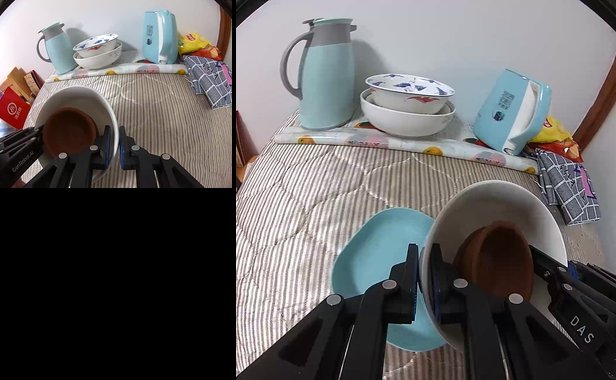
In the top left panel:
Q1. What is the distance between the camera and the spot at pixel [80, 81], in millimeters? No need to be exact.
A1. 356 mm

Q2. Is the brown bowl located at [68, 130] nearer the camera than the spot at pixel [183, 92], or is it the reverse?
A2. the brown bowl located at [68, 130]

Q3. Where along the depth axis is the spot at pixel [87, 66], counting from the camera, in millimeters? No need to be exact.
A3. 327 mm

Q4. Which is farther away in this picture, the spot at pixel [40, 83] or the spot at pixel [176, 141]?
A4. the spot at pixel [40, 83]

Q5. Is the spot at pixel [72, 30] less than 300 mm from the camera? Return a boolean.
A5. false

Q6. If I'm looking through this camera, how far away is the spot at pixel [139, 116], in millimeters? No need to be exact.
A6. 228 mm

